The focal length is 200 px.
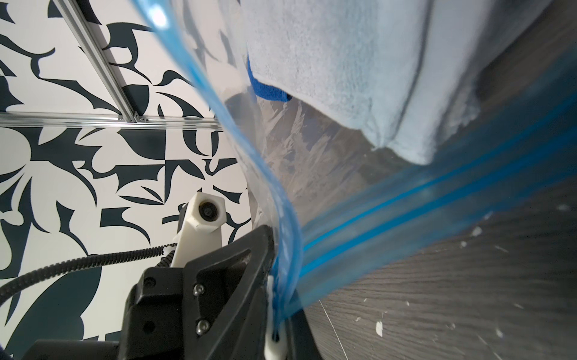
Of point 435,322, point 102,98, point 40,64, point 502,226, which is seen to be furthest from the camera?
point 102,98

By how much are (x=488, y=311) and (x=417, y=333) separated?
0.05 meters

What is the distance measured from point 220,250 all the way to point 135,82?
0.74 metres

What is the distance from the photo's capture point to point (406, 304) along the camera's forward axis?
0.411ft

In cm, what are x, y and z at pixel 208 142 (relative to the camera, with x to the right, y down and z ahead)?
(-28.5, -14.9, 82.4)

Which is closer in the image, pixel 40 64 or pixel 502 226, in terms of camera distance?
pixel 502 226

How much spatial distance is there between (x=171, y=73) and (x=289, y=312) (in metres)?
0.75

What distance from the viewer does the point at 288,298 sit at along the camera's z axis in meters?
0.08

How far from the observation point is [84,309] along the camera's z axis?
21.49 inches

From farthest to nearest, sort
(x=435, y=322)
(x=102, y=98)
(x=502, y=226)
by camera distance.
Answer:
(x=102, y=98), (x=435, y=322), (x=502, y=226)

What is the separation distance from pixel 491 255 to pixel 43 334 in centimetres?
87.0

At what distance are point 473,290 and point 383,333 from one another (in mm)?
79

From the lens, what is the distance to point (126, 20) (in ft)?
1.63

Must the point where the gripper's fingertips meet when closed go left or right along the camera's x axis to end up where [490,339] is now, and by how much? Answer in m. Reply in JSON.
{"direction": "right", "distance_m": 0.086}

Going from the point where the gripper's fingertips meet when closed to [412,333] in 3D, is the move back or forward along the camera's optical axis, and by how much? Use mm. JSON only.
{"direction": "forward", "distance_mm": 28}

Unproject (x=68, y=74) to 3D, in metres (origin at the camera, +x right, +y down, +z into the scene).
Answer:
(-0.607, -0.290, 0.584)

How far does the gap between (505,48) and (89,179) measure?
922mm

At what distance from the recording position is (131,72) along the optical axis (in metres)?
0.61

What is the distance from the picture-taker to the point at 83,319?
1.768 feet

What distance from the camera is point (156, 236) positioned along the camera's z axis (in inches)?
25.89

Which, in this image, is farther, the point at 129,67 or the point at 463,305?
the point at 129,67

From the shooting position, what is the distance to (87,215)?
62.9 centimetres

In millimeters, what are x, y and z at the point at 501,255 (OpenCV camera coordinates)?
(90, 27, 81)

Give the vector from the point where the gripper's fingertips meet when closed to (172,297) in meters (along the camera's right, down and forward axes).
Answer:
(-0.072, 0.017, 0.033)

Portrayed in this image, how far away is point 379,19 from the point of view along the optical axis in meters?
0.08

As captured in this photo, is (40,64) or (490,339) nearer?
(490,339)

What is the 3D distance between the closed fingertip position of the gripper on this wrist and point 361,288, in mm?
101
